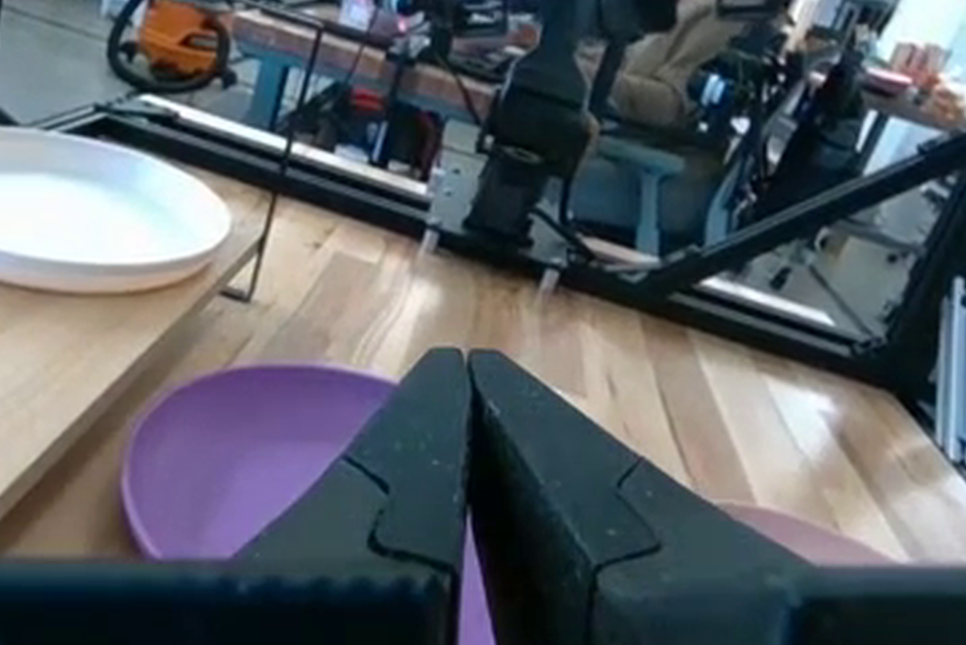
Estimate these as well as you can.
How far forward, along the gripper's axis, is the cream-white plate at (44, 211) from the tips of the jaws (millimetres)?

369 mm

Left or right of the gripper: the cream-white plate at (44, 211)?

Left

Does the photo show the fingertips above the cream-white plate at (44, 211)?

No

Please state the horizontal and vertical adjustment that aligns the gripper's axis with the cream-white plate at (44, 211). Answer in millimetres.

208 mm left, 99 mm down

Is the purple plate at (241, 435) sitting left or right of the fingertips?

Left

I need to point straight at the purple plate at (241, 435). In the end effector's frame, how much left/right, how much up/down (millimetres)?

82 mm left, 172 mm down

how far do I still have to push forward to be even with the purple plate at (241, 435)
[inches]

10.0 in

